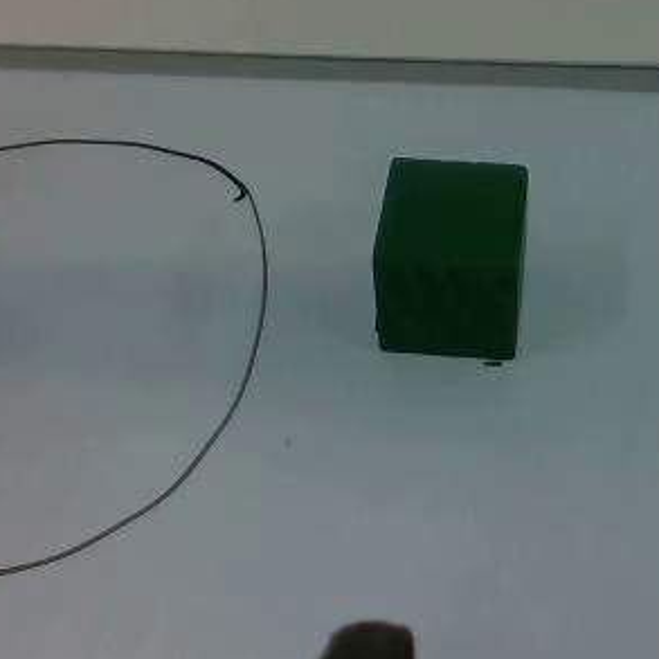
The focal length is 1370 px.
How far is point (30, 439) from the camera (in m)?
0.467
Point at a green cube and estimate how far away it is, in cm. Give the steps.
Location: (448, 250)
Opposite edges: (442, 353), (455, 162)
Span in pixels = sqrt((455 - 442)^2 + (353 - 162)^2) = 191 px
Physical span ≈ 6.7 cm
Distance from the camera = focal length * physical span / span in pixels = 1370 * 6.7 / 191 = 48.1 cm
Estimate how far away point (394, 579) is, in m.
0.427
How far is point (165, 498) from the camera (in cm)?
45.0
